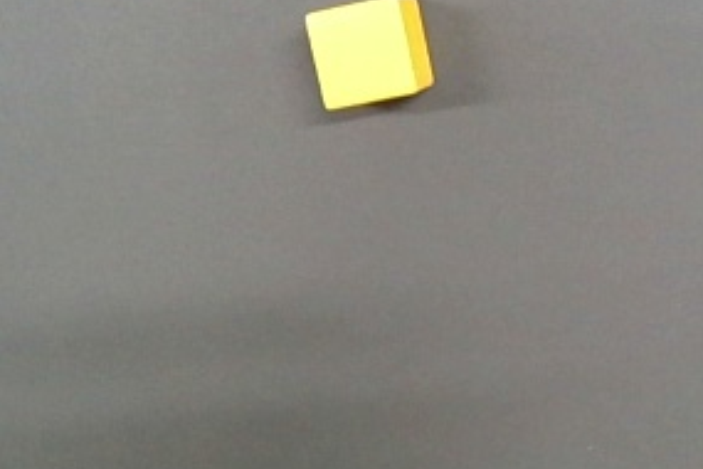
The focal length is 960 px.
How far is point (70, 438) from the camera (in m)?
0.58
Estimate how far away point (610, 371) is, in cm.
56.1
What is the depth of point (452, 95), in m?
0.53
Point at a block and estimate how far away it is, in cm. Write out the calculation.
Pixel: (363, 55)
Endpoints: (359, 0), (381, 101)
Span in the image = √((381 − 359)² + (101 − 0)²) = 103 px
Physical span ≈ 5.1 cm
Distance from the camera = focal length × physical span ÷ span in the image = 960 × 5.1 ÷ 103 = 47.5 cm
